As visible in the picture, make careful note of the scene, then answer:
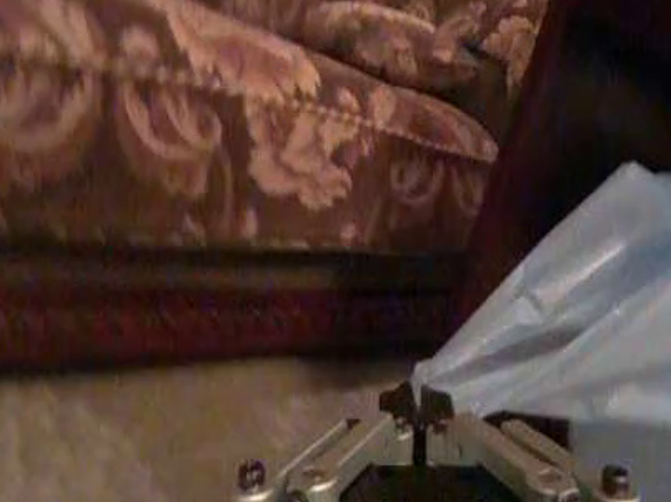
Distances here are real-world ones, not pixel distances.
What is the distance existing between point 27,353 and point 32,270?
96 mm

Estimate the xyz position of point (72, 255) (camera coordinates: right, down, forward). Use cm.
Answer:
(-36.3, 0.3, 78.7)

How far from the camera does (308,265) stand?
101.7cm

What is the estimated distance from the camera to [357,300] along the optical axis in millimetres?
1106

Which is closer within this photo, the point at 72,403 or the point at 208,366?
the point at 72,403

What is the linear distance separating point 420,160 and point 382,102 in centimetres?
10.9

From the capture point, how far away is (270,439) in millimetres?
938

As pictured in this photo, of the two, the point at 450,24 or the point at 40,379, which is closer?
the point at 40,379

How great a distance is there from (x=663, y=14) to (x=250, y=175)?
0.535m

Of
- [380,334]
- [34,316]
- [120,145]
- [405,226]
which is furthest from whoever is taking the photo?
[380,334]

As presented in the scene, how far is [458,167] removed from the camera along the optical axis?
1041 millimetres

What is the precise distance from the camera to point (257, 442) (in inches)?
36.35

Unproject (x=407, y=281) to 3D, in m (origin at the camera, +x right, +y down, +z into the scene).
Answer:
(0.153, 0.048, 1.146)

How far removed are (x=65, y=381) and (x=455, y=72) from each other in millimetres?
879

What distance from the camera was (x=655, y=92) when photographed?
0.514m

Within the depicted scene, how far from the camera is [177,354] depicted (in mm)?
952

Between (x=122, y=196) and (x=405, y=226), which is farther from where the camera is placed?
(x=405, y=226)

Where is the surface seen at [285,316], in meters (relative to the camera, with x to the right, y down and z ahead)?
(-0.092, 0.091, 1.031)

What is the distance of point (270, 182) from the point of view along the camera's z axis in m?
0.805

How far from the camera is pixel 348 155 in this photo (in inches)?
34.58

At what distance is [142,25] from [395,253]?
50.9 centimetres

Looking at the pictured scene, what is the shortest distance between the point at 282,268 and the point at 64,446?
384 millimetres

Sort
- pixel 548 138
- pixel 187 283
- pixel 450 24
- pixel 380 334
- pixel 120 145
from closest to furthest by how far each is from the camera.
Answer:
pixel 548 138
pixel 120 145
pixel 187 283
pixel 380 334
pixel 450 24
